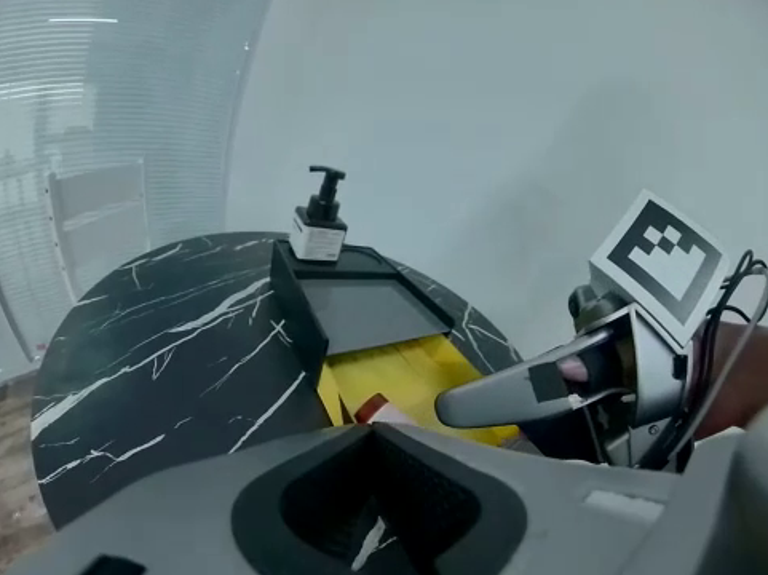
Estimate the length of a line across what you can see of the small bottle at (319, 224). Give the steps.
True size ≈ 13.9 cm
Endpoints: (313, 261), (330, 169)
Apparent size = √((330 − 313)² + (261 − 169)²) = 94 px
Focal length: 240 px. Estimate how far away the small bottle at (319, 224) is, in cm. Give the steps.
Distance = focal length × true size / apparent size = 240 × 13.9 / 94 = 35.5 cm
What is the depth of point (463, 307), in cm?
59.3
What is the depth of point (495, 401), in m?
0.120
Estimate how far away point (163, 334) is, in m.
0.254
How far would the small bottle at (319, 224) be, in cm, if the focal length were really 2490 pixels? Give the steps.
Distance = focal length × true size / apparent size = 2490 × 13.9 / 94 = 368.2 cm
